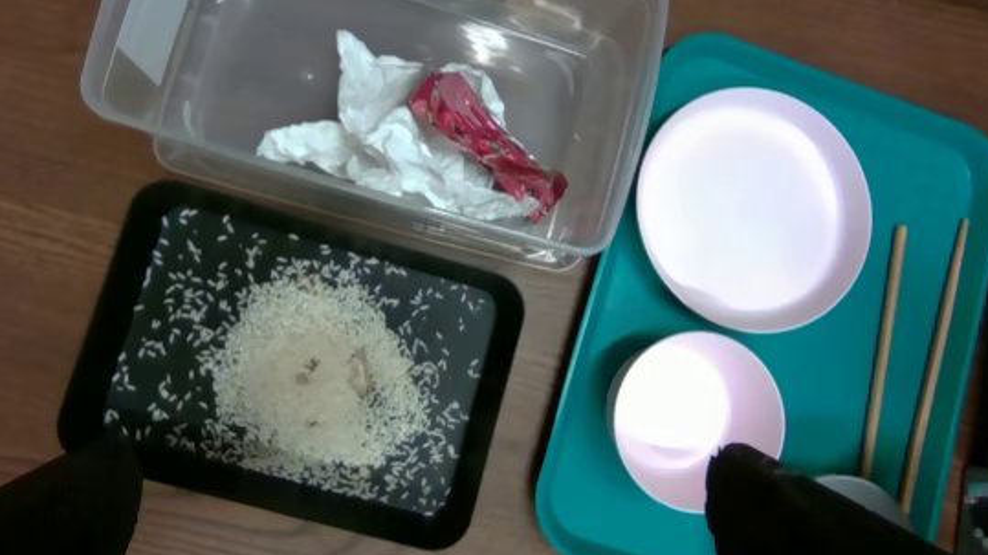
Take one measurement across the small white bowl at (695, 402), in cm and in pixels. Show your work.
True span ~ 12.6 cm
Edges: (625, 464), (762, 366)
Apparent span = sqrt((762 - 625)**2 + (464 - 366)**2) = 168 px
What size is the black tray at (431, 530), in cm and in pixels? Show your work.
True span ~ 28.7 cm
Edges: (95, 310), (494, 424)
Apparent span = sqrt((494 - 95)**2 + (424 - 310)**2) = 415 px
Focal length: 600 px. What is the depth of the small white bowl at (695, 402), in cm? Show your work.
Distance = focal length * true span / apparent span = 600 * 12.6 / 168 = 45.0 cm
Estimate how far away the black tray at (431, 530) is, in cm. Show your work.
Distance = focal length * true span / apparent span = 600 * 28.7 / 415 = 41.5 cm
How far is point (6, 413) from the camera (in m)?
0.403
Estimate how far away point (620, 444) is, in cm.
42.4
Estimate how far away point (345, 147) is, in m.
0.401
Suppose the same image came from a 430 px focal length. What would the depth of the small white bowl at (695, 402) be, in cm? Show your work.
Distance = focal length * true span / apparent span = 430 * 12.6 / 168 = 32.2 cm
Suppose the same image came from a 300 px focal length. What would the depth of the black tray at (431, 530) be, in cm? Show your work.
Distance = focal length * true span / apparent span = 300 * 28.7 / 415 = 20.7 cm
